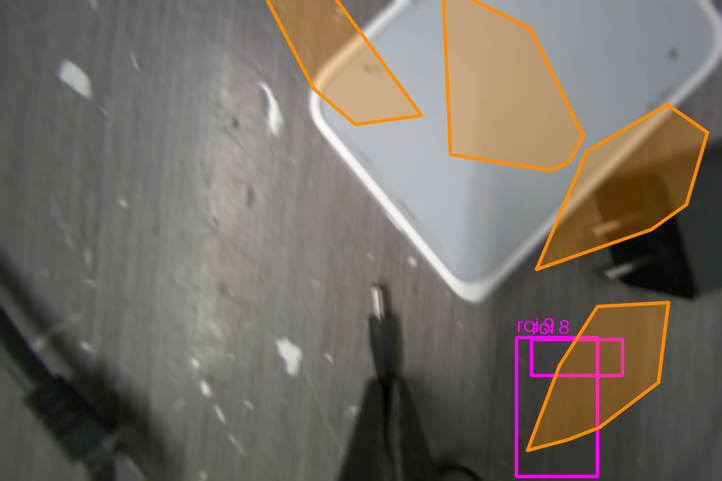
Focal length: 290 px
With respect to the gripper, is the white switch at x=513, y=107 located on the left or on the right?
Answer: right
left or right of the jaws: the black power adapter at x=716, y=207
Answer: right
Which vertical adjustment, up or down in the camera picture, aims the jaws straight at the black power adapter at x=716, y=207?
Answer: up
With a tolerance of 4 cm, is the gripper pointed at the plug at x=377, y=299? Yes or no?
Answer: yes
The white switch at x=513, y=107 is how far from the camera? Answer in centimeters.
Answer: 8.0 cm
